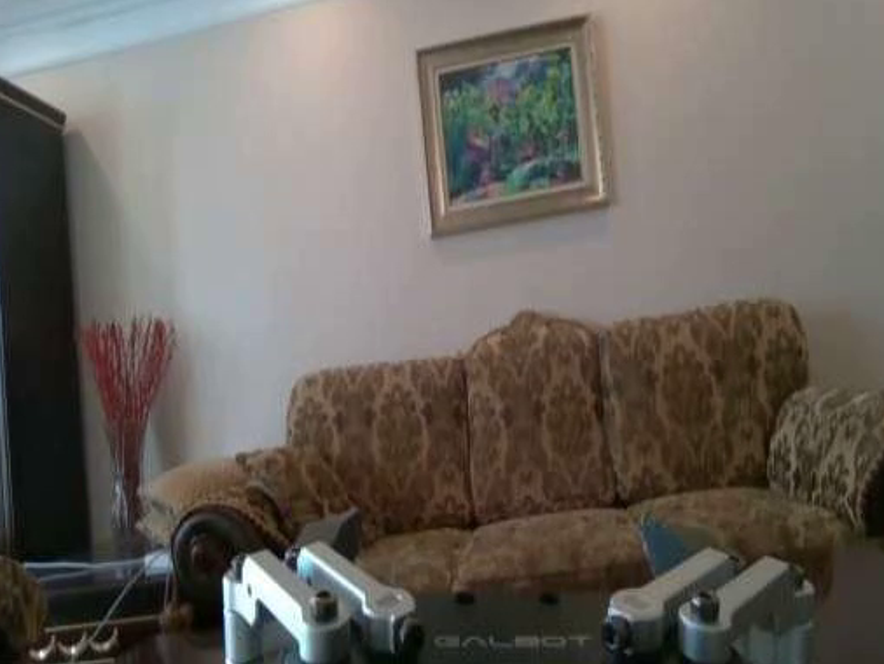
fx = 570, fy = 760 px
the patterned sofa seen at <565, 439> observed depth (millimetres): 2146
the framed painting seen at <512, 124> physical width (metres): 0.815
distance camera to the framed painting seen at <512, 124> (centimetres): 256.2
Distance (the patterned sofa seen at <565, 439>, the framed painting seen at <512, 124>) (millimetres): 1103
